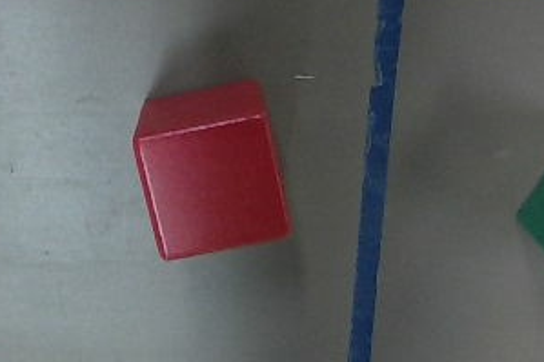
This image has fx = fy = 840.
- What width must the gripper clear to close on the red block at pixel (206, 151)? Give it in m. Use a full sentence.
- The width of the red block at pixel (206, 151) is 0.048 metres.
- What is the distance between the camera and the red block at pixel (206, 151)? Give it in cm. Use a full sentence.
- The red block at pixel (206, 151) is at a depth of 29.4 centimetres.
